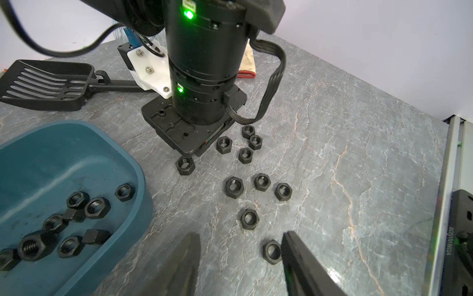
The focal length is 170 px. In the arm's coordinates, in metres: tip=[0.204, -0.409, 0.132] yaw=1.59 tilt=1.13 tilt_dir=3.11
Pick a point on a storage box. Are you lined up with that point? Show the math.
Storage box: pixel (50, 159)
Where the gripper would land if lowered straight down: (228, 260)
Offset right in the image ≈ -0.222 m
Offset up in the image ≈ 0.095 m
Image right, in the arm's axes = (cos(yaw), sin(yaw)) = (cos(1.59), sin(1.59)) = (-0.019, 1.000)
Image up, in the arm's axes = (-sin(yaw), cos(yaw)) = (-1.000, -0.019)
Move = offset right × image right + offset up × image up = -0.222 × (-0.019, 1.000) + 0.095 × (-1.000, -0.019) = (-0.091, -0.224) m
Goal = tip + move = (0.204, -0.409) + (-0.091, -0.224) = (0.113, -0.633) m
Length of the move = √((-0.091)² + (-0.224)²) = 0.242 m
Lined up (within 0.02 m)? 0.242 ≥ 0.02, so no
